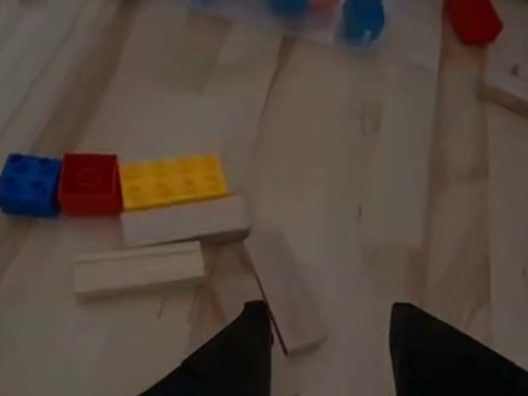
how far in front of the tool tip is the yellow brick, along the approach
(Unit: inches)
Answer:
7.8 in
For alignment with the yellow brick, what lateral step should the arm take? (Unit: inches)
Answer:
3.5 in left
